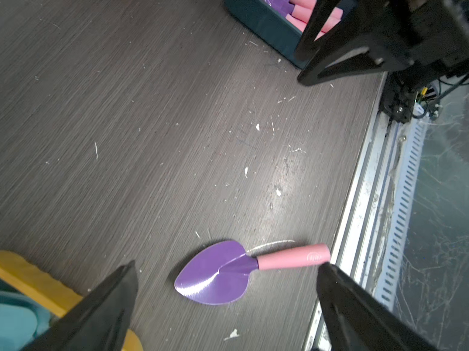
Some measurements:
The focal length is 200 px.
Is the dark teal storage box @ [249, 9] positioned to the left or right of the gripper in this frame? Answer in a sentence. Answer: Relative to the end effector, the dark teal storage box @ [249, 9] falls on the right.
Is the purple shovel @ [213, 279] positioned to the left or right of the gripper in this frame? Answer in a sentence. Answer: Relative to the end effector, the purple shovel @ [213, 279] falls on the left.
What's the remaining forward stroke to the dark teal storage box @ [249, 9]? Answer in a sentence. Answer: Only counting the approach direction, the dark teal storage box @ [249, 9] is forward of the fingertip plane by 34.5 cm.
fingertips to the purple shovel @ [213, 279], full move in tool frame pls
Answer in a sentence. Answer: The gripper should go 1.3 cm left, 15.5 cm down and 10.6 cm forward.
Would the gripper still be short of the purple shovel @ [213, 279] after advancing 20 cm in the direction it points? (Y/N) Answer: N
